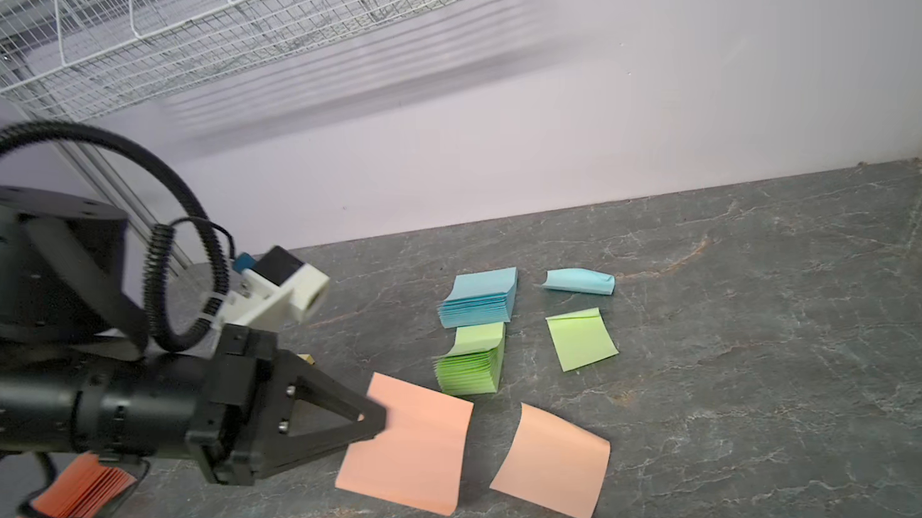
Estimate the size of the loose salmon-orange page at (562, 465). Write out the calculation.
Physical span ≈ 7.3 cm
Edges: (511, 447), (603, 480)
Apparent span = √((603 − 511)² + (480 − 447)²) = 98 px
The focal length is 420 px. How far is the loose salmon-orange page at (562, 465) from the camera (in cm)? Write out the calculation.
Distance from the camera = focal length × physical span ÷ apparent span = 420 × 7.3 ÷ 98 = 31.3 cm
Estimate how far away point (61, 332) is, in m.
0.186
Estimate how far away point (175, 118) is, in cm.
64.0
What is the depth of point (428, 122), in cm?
56.0
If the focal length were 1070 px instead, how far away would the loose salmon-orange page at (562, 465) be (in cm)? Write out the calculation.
Distance from the camera = focal length × physical span ÷ apparent span = 1070 × 7.3 ÷ 98 = 79.7 cm
